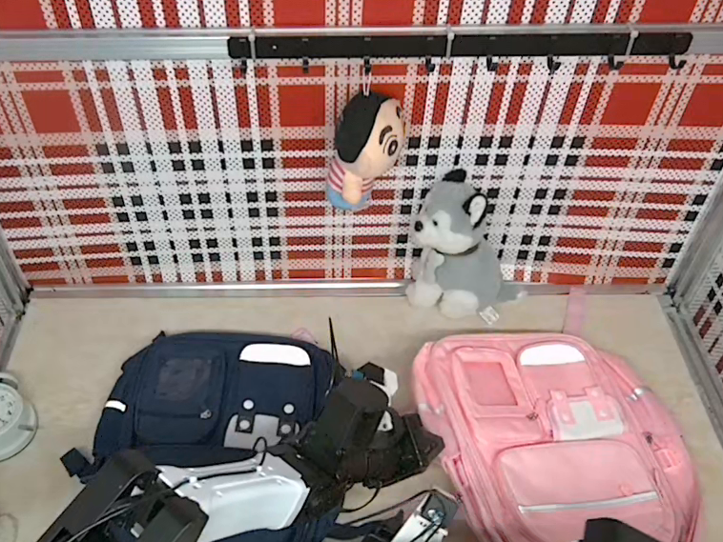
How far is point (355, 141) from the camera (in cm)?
92.2
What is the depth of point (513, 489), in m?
0.887
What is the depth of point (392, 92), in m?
0.988
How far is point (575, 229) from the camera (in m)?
1.213
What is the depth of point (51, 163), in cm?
108.5
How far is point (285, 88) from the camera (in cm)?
99.0
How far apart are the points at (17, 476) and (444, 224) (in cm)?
74.5
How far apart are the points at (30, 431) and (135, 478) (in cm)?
57.5
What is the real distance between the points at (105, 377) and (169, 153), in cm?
37.0
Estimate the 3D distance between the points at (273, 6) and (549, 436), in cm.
68.1
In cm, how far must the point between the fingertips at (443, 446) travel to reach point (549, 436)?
17.2
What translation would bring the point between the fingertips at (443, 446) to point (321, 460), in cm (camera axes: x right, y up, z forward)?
-15.7, 0.5, -15.7
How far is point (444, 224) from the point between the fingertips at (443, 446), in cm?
37.2
